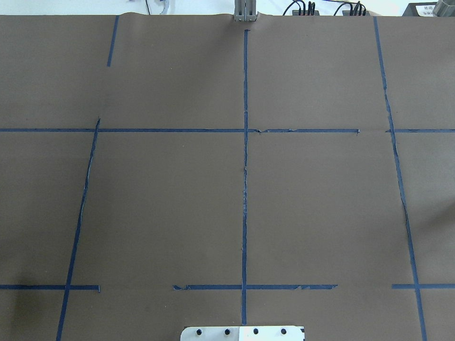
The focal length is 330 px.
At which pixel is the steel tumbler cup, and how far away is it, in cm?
(441, 9), 108.0 cm
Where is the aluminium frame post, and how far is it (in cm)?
(245, 10), 99.2 cm
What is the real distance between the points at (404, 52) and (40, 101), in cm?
106.8
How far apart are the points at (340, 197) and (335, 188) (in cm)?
2.7
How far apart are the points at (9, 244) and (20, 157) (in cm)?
22.6
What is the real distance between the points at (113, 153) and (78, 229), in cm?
20.7
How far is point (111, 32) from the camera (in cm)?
101.5
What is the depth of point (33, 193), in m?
0.827
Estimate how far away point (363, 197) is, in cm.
83.2
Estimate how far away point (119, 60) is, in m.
0.971
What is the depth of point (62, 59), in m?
0.973
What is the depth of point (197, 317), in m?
0.732
